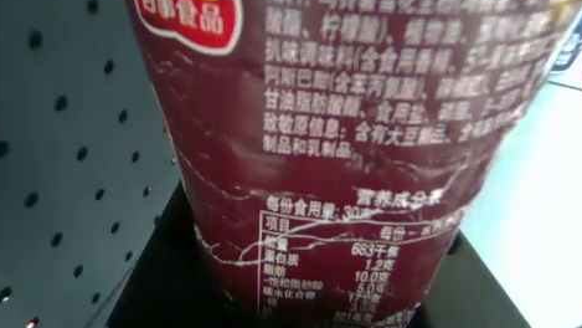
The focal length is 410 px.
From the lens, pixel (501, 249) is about 32.4 cm away.
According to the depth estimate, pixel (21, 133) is 11.8 cm from the camera.
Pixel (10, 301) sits 13.3 cm from the camera.
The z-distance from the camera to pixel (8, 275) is 12.9 cm.
